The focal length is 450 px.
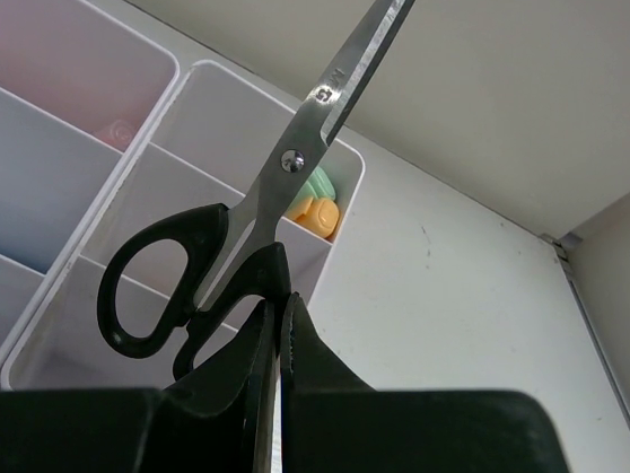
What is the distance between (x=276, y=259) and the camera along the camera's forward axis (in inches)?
5.43

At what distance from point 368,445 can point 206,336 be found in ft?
0.407

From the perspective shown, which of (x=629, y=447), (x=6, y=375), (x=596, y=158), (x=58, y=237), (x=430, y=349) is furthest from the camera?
(x=596, y=158)

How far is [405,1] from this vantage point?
12.7 centimetres

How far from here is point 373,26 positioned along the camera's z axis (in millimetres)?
126

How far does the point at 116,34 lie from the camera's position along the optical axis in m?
0.186

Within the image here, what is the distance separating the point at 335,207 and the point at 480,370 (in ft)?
0.854

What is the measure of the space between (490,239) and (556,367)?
0.165m

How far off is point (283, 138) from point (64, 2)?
0.124 meters

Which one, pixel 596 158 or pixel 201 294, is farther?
pixel 596 158

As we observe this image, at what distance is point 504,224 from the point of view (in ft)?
1.989

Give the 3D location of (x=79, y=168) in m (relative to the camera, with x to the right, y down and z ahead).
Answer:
(-0.095, -0.027, 0.177)

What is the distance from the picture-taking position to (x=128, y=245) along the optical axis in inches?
5.59

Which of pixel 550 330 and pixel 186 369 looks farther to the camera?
pixel 550 330

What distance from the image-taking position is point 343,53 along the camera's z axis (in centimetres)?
12.8

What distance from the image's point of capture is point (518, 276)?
0.540m

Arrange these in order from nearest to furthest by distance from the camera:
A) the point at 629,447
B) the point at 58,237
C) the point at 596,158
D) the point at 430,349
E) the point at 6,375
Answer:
the point at 6,375 < the point at 58,237 < the point at 430,349 < the point at 629,447 < the point at 596,158

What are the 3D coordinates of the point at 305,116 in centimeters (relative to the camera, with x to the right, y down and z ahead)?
(-0.3, -3.5, 13.2)

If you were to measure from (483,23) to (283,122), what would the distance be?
343mm

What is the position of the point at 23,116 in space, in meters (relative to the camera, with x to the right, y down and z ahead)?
(-0.110, -0.045, 0.165)

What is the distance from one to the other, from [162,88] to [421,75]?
374 millimetres

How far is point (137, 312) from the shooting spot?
0.578 feet

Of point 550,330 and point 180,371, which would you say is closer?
point 180,371
